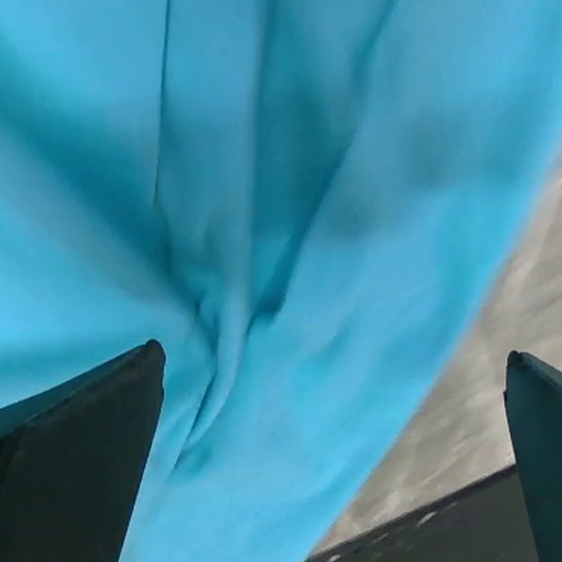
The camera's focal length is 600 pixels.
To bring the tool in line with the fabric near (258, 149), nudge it left.
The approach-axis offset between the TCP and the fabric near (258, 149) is 0.07 m.
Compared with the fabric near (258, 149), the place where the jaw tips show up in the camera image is lower.
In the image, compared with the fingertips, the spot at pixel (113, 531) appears lower.
